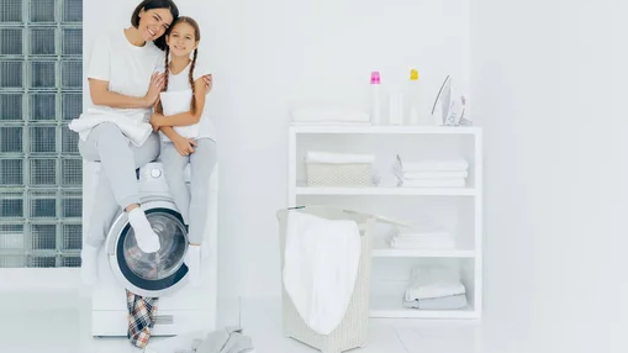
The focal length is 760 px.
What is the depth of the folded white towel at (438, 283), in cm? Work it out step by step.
Opposite edges: (404, 296), (465, 288)
Physical span ≈ 26.4 cm
Apparent span = √((465 - 404)² + (296 - 288)²) = 62 px
Distance from the camera = focal length × physical span / apparent span = 760 × 26.4 / 62 = 323.6 cm
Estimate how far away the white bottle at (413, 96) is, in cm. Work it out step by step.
Opposite edges: (413, 68), (413, 124)
Physical span ≈ 25.9 cm
Apparent span = 124 - 68 = 56 px
Distance from the camera = focal length × physical span / apparent span = 760 × 25.9 / 56 = 351.5 cm
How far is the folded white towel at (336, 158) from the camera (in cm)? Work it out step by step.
Opposite edges: (305, 156), (374, 159)
Physical span ≈ 28.8 cm
Apparent span = √((374 - 305)² + (159 - 156)²) = 69 px
Distance from the camera = focal length × physical span / apparent span = 760 × 28.8 / 69 = 317.2 cm
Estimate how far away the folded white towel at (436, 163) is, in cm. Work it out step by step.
Opposite edges: (396, 163), (468, 164)
Physical span ≈ 30.8 cm
Apparent span = √((468 - 396)² + (164 - 163)²) = 72 px
Distance from the camera = focal length × physical span / apparent span = 760 × 30.8 / 72 = 325.1 cm
